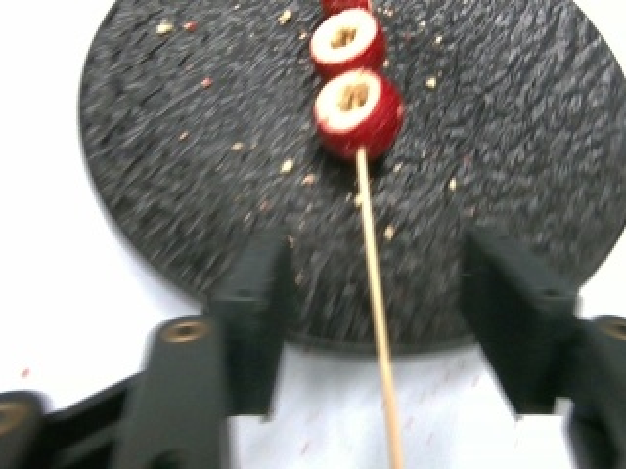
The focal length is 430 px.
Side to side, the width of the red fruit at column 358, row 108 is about 0.029 meters.
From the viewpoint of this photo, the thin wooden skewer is 0.133 meters away.
